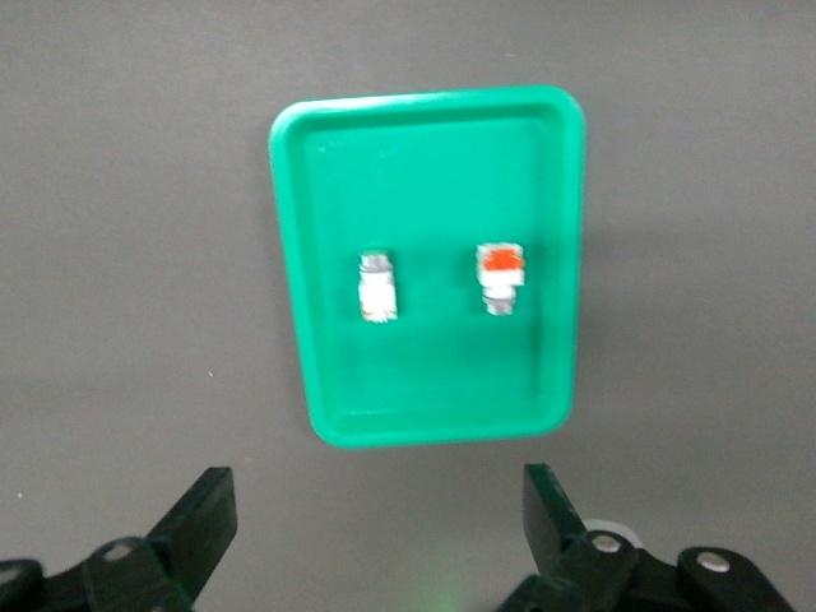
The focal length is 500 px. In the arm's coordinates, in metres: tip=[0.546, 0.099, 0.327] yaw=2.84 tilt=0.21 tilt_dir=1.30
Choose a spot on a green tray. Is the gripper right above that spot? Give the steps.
Green tray: pixel (423, 177)
Where the gripper would land: (398, 274)
Offset right in the picture ≈ 0.025 m
Offset up in the picture ≈ 0.091 m
Picture right, in the arm's axes = (cos(yaw), sin(yaw)) = (cos(2.84), sin(2.84)) = (-0.955, 0.297)
Picture up, in the arm's axes = (-sin(yaw), cos(yaw)) = (-0.297, -0.955)
Move = offset right × picture right + offset up × picture up = 0.025 × (-0.955, 0.297) + 0.091 × (-0.297, -0.955) = (-0.051, -0.079) m
Goal = tip + move = (0.546, 0.099) + (-0.051, -0.079) = (0.495, 0.020) m
Distance to move = √((-0.051)² + (-0.079)²) = 0.094 m
Lined up (within 0.02 m)? 0.094 ≥ 0.02, so no
